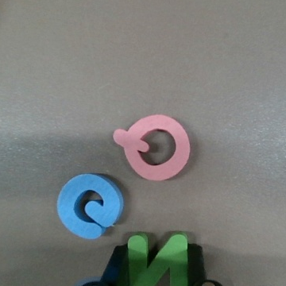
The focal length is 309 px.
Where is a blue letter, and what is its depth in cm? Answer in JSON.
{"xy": [90, 206], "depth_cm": 15.4}
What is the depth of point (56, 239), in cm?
16.2
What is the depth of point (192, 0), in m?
0.16
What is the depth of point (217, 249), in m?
0.16
